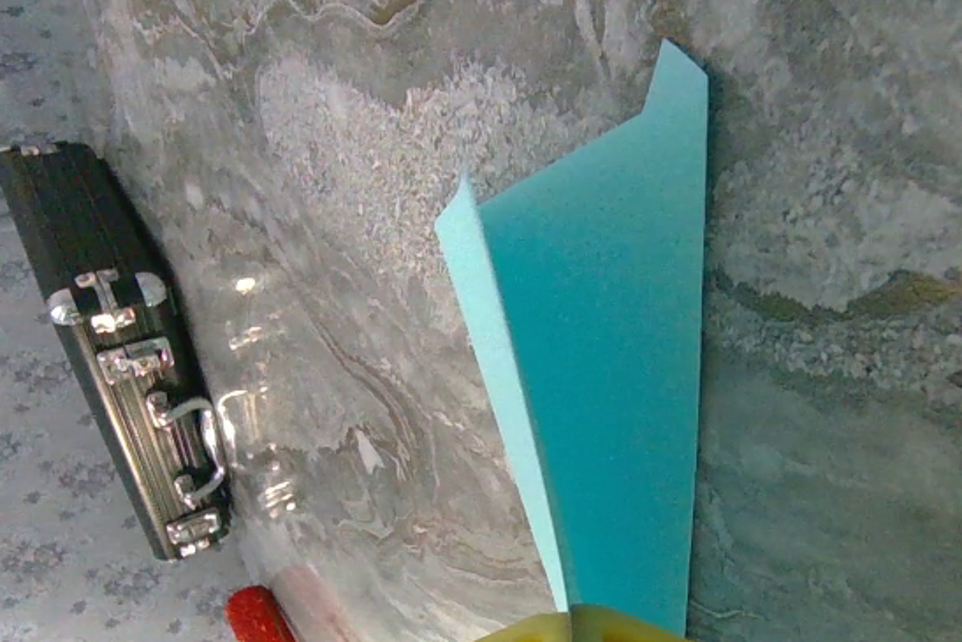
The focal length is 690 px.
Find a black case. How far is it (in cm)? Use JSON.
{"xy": [101, 273], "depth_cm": 42.1}
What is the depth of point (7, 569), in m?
0.628
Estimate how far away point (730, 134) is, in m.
0.092
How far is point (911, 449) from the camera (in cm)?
8.7
